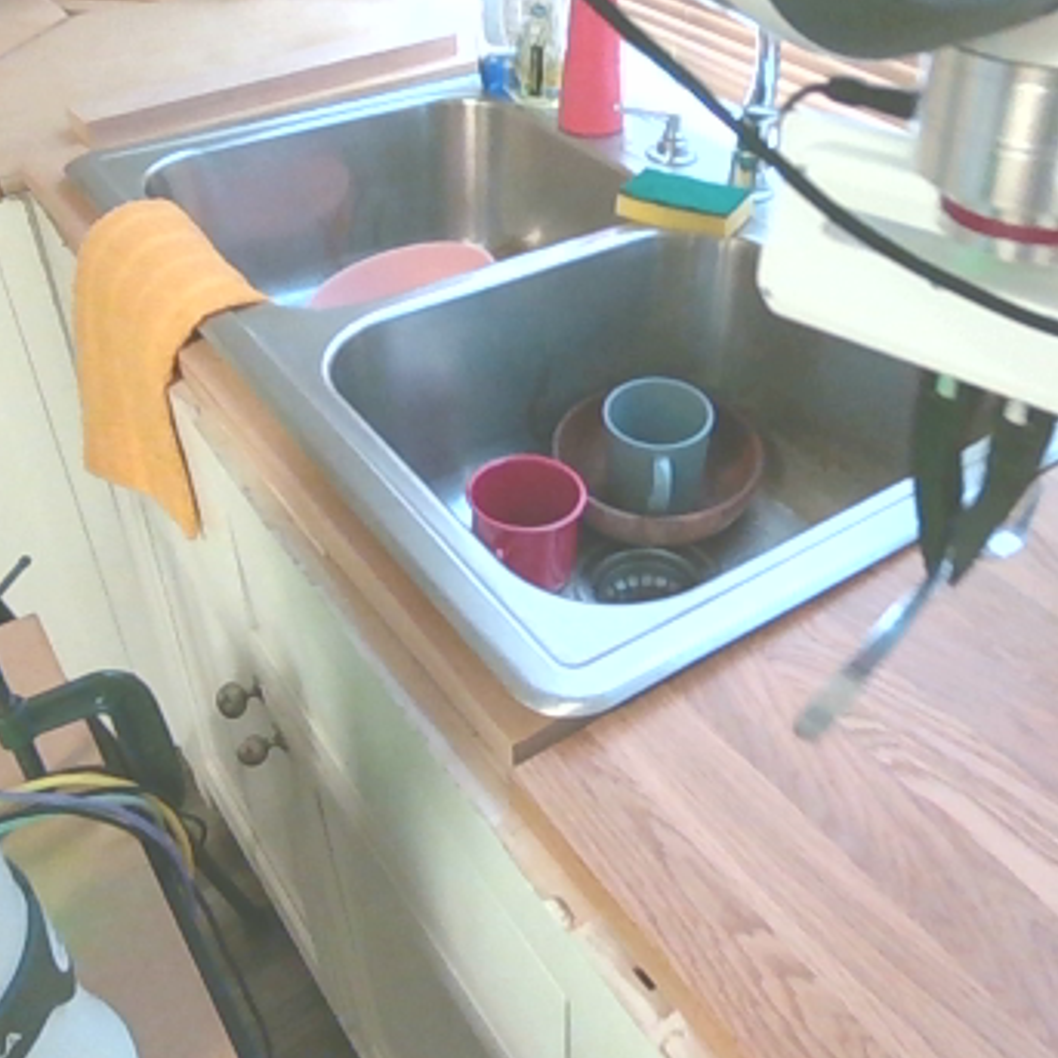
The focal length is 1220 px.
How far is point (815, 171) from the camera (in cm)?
47.0
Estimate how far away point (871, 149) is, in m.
0.452
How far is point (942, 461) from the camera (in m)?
0.490
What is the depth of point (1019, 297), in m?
0.431
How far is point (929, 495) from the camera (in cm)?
50.1
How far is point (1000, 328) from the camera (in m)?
0.441
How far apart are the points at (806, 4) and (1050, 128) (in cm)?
10.4
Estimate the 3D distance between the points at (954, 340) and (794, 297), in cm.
7.3
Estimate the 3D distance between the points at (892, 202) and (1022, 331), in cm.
6.7
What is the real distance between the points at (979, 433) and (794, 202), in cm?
11.6
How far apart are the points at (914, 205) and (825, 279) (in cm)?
5.2
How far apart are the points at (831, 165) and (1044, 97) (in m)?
0.102
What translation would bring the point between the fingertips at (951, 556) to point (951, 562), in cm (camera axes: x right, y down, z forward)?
-0.4, 0.1, -1.3
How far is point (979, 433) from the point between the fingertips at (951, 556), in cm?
7.1
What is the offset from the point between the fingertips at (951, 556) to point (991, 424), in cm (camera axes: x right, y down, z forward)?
-0.1, -5.6, -5.3
